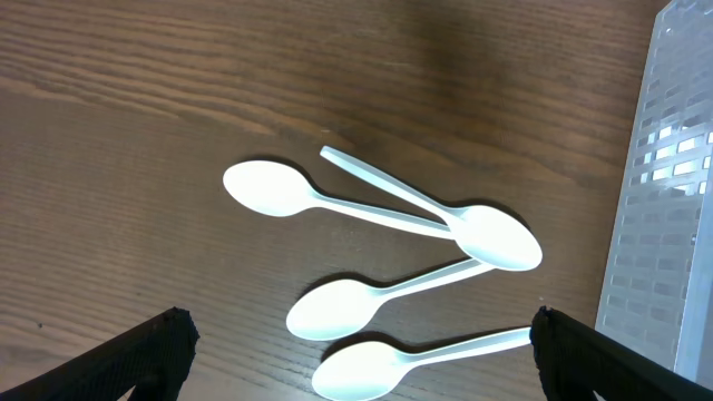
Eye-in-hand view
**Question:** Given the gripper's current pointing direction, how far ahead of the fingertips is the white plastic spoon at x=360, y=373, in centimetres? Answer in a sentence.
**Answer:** The remaining forward travel before the fingers are even with the white plastic spoon at x=360, y=373 is 10 cm.

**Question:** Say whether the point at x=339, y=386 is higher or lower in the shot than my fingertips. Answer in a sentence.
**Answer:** In the shot, the point at x=339, y=386 appears lower than the fingertips.

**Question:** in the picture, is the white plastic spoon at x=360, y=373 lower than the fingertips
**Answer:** Yes.

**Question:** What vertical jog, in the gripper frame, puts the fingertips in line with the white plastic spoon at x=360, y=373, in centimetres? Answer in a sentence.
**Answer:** The up/down move of the end effector in its own frame that lines it up with the white plastic spoon at x=360, y=373 is 14 cm down.

